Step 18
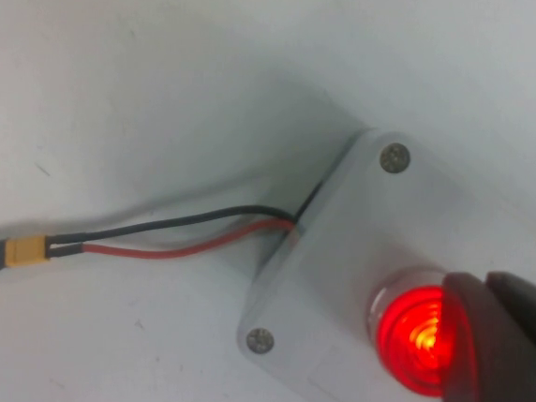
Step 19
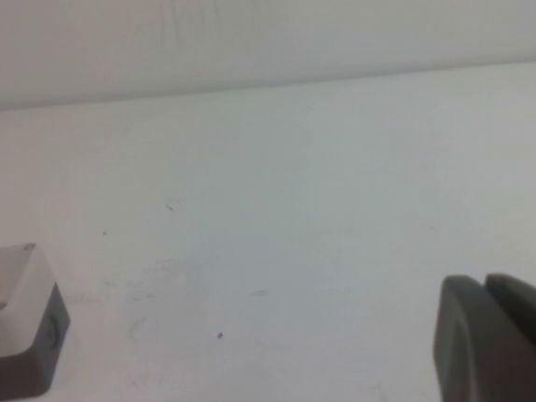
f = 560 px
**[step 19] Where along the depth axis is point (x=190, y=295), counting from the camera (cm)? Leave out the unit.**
39.4

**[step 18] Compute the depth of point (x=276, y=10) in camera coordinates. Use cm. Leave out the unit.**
20.2

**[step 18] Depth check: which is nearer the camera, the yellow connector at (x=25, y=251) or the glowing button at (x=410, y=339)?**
glowing button

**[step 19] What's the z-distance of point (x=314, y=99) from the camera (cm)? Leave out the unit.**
69.6

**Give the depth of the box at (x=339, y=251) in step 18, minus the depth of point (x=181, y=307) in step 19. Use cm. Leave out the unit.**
-24.2

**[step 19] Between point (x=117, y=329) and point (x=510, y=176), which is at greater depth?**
point (x=510, y=176)

